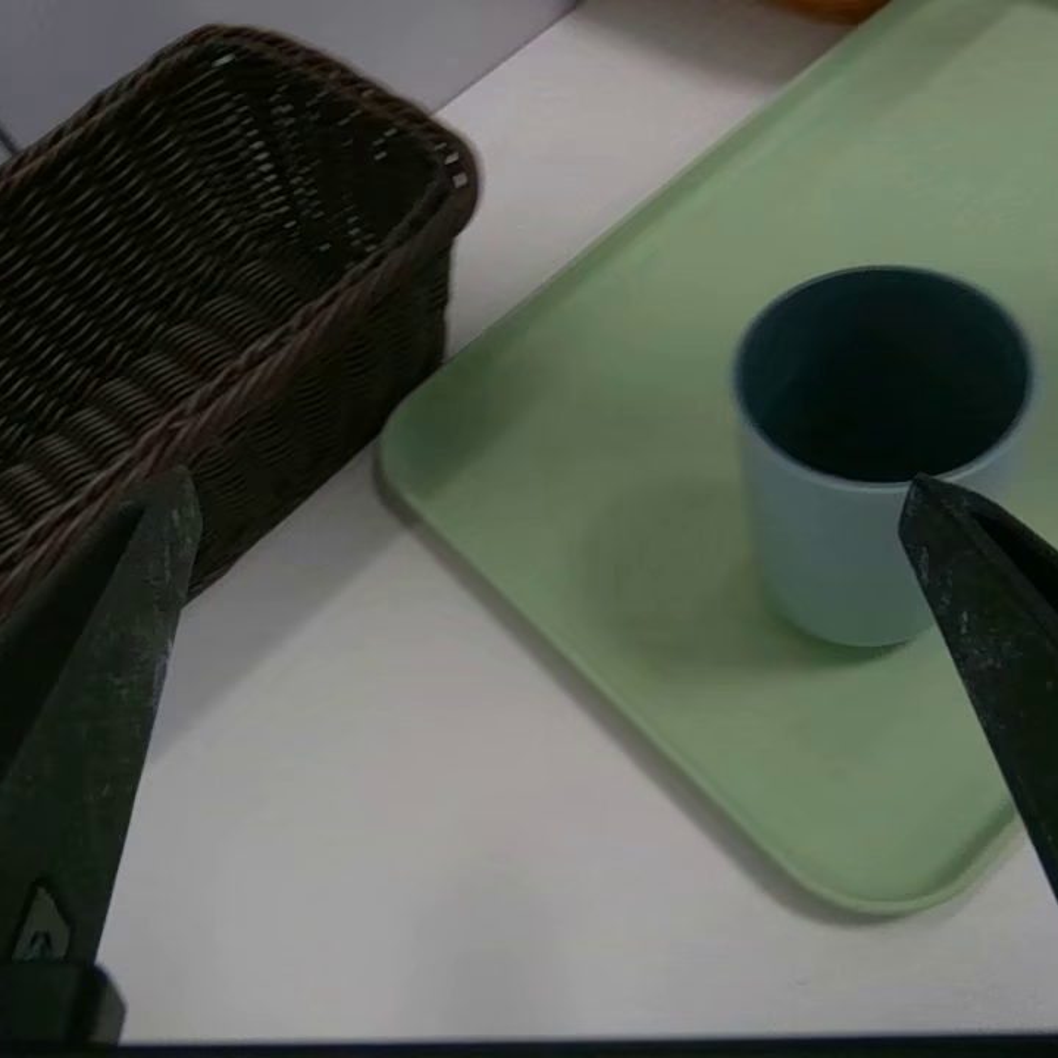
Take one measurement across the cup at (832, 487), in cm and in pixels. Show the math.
Actual size: about 10.6 cm
Edges: (777, 605), (933, 273)
Apparent size = sqrt((933 - 777)^2 + (605 - 273)^2) = 367 px
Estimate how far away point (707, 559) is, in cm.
33.4
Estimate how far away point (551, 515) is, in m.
0.362
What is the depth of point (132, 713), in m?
0.100
